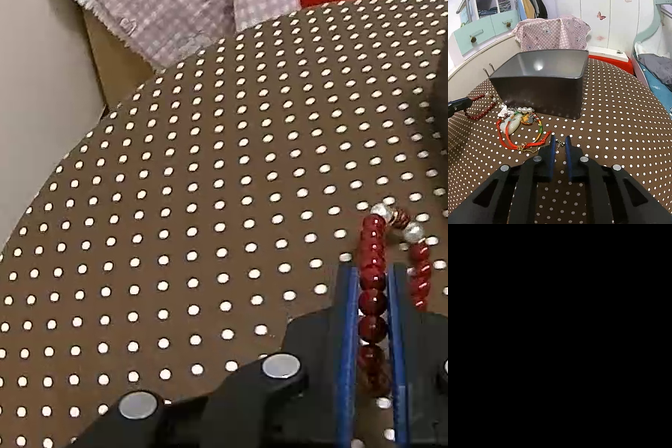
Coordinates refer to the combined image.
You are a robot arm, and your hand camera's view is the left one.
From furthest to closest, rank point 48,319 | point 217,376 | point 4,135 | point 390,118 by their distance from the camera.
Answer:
point 4,135, point 390,118, point 48,319, point 217,376

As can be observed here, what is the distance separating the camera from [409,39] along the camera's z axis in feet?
0.835

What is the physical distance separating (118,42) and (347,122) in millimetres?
935

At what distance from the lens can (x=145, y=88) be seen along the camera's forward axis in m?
0.252

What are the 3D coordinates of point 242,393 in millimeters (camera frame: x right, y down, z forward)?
(2, 27, 72)

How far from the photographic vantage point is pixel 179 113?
0.234 meters

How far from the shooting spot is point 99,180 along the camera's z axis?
0.705 feet

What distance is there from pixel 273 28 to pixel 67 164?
0.501 ft

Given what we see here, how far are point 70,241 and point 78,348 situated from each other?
1.91 inches

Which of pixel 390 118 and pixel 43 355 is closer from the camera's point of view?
pixel 43 355

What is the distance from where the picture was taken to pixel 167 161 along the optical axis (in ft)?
0.705

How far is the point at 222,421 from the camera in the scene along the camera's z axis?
66 millimetres

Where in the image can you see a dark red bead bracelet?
(375, 292)

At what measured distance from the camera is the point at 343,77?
0.237m

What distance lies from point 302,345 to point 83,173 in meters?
0.162

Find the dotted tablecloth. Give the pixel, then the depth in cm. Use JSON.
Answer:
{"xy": [145, 263], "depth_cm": 18.4}

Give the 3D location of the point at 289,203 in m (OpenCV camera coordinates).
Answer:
(0.027, -0.008, 0.191)

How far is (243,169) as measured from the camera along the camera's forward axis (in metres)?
0.205

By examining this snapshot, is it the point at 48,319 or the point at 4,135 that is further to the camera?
the point at 4,135
